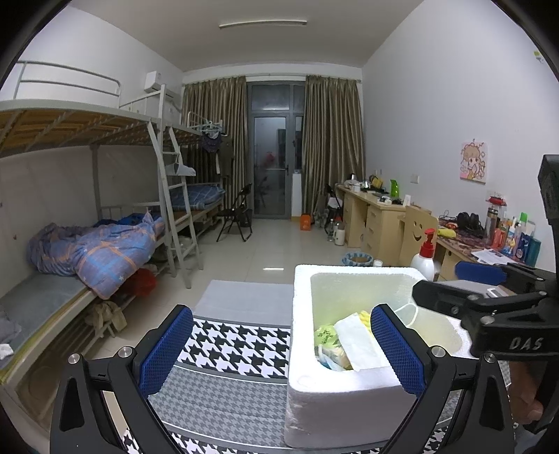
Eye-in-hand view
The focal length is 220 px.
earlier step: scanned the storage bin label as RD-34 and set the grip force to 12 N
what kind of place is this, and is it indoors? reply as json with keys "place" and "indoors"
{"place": "dorm room", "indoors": true}

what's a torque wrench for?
it tightens a bolt or nut to a specific torque so it's not too loose or too tight.

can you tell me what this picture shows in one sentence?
a dorm-like room with metal bunk beds on the left, desks on the right, and an open white box with some packets in it in front of a black gripper.

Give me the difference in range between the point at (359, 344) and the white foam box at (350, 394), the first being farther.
0.10 m

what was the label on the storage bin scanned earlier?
RD-34

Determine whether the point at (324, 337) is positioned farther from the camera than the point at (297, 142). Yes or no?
no

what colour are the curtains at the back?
olive brown

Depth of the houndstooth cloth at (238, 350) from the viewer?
0.33 m

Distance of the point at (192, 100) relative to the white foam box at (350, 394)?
4.44 m

